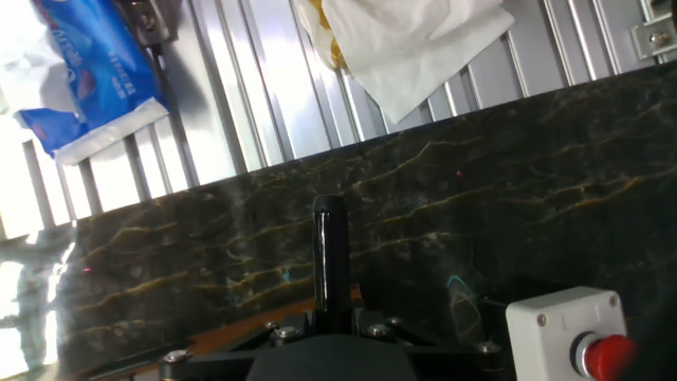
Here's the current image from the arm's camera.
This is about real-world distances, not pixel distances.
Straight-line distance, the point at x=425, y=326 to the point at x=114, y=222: twenty-six centimetres.
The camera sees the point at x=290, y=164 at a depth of thirty-nine centimetres.
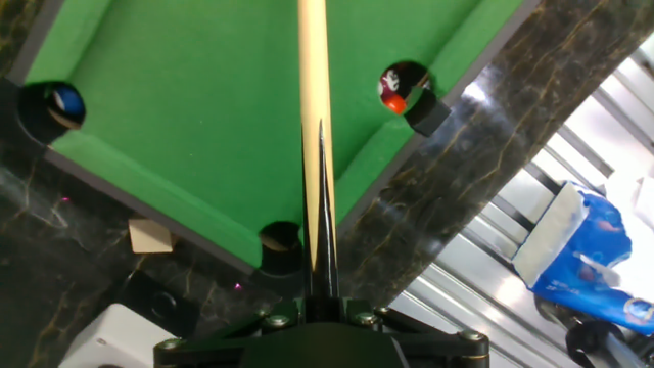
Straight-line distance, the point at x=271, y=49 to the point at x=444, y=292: twenty-eight centimetres.
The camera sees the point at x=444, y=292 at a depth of forty-four centimetres.
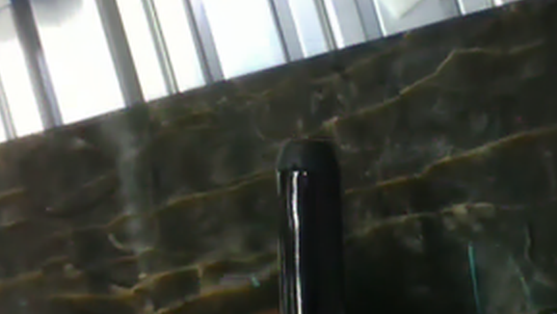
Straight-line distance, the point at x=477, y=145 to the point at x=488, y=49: five centimetres.
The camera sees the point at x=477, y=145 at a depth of forty-one centimetres.
